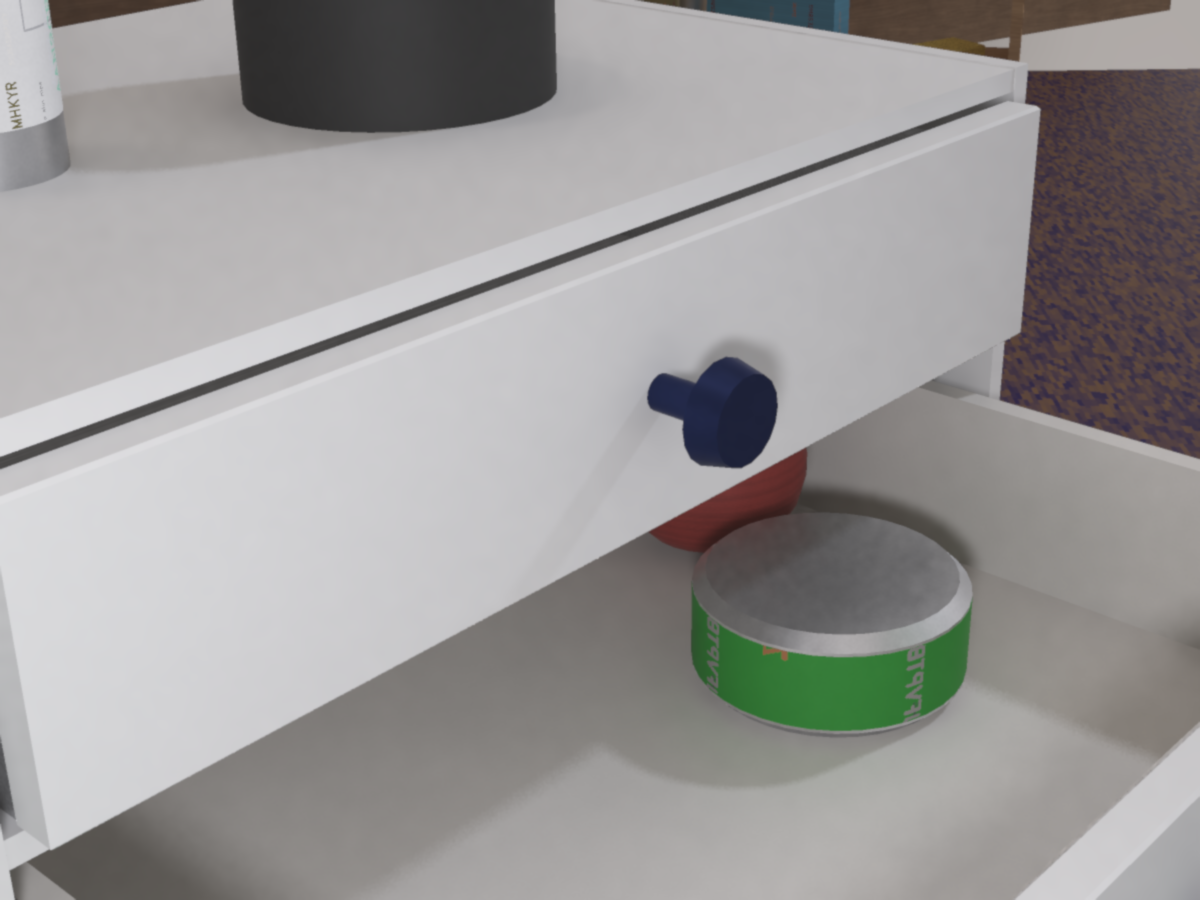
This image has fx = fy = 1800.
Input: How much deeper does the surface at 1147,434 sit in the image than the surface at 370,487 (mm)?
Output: 2541
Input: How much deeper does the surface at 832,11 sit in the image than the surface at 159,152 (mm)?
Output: 1557
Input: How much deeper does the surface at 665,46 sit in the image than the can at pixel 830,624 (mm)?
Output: 81
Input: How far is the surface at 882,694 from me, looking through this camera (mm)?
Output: 519
